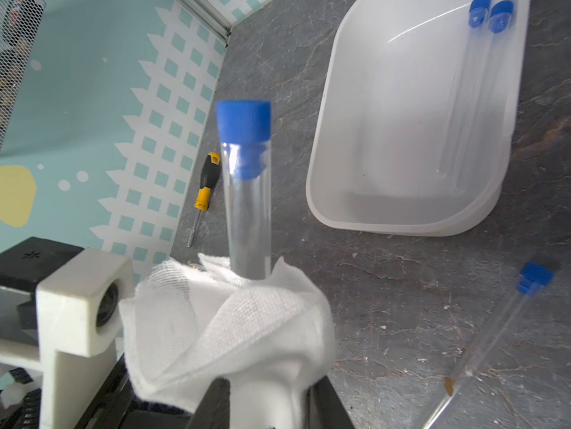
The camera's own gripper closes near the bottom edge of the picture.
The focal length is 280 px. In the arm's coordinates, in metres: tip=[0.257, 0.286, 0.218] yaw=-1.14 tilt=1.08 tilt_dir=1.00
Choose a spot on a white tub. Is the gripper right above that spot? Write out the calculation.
White tub: at (375, 187)
Spot straight below the gripper: (443, 377)
Offset right in the image ~ -0.028 m
Offset up in the image ~ 0.178 m
Image right, in the arm's axes = (cos(yaw), sin(yaw)) = (cos(-1.14), sin(-1.14)) = (0.418, -0.909)
Image up, in the arm's axes = (-sin(yaw), cos(yaw)) = (0.909, 0.418)
Move = offset right * image right + offset up * image up = -0.028 * (0.418, -0.909) + 0.178 * (0.909, 0.418) = (0.150, 0.100) m
New position = tip + move = (0.257, 0.286) + (0.150, 0.100) = (0.407, 0.386) m
Distance to move = sqrt(0.150**2 + 0.100**2) = 0.180 m
Lined up (within 0.02 m)? 0.180 >= 0.02, so no
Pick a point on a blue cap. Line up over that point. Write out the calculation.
Blue cap: at (535, 275)
Spot straight below the gripper: (443, 377)
Offset right in the image ~ 0.075 m
Offset up in the image ~ 0.065 m
Image right, in the arm's axes = (cos(yaw), sin(yaw)) = (cos(-1.14), sin(-1.14)) = (0.418, -0.909)
Image up, in the arm's axes = (-sin(yaw), cos(yaw)) = (0.909, 0.418)
Move = offset right * image right + offset up * image up = 0.075 * (0.418, -0.909) + 0.065 * (0.909, 0.418) = (0.090, -0.041) m
New position = tip + move = (0.257, 0.286) + (0.090, -0.041) = (0.347, 0.245) m
Distance to move = sqrt(0.090**2 + (-0.041)**2) = 0.099 m
Lined up to begin with (within 0.02 m)? 0.099 >= 0.02, so no
